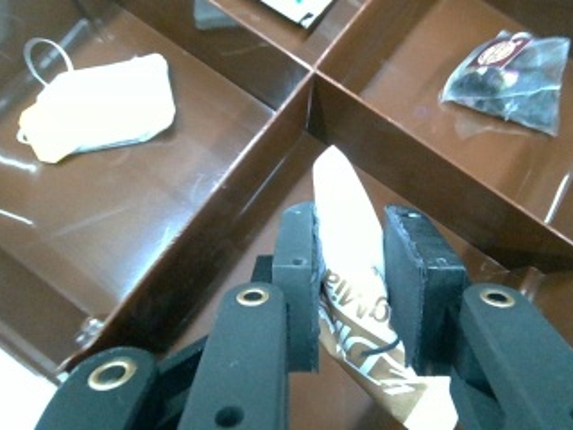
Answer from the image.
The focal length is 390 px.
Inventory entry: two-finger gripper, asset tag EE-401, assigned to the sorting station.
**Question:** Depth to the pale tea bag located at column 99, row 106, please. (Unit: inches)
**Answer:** 7.1 inches

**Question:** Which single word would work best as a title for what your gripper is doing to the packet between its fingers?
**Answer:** Grasping

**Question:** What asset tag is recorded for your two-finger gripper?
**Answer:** EE-401

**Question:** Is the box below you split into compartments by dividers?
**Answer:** Yes, it is.

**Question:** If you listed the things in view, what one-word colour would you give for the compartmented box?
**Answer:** Brown

